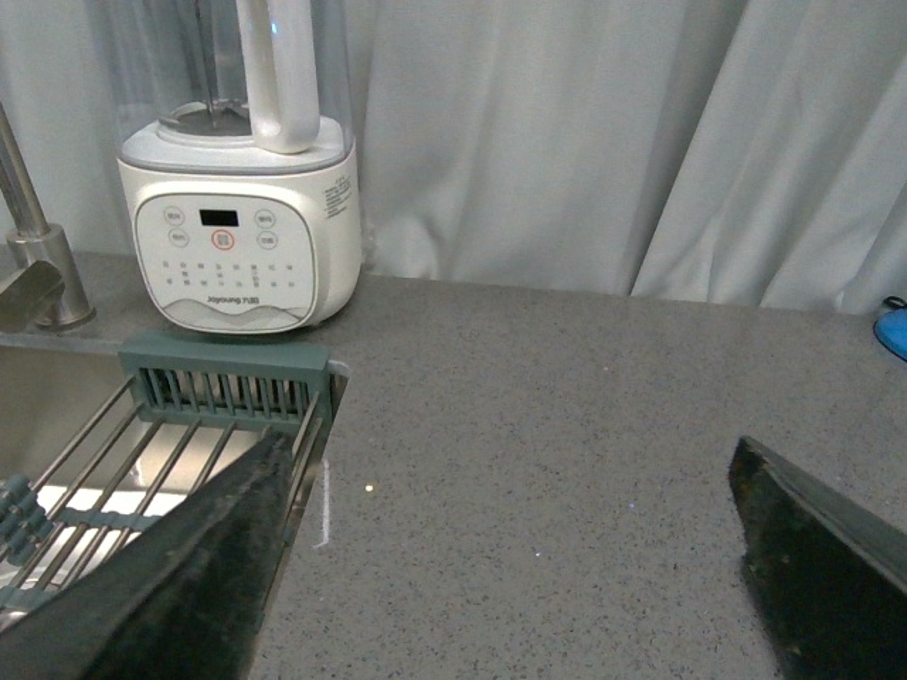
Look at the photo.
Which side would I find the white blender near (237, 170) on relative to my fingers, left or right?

Left.

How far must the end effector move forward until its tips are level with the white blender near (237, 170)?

Around 16 inches.

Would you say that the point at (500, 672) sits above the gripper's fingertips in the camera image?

No.

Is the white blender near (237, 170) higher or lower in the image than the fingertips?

Higher.

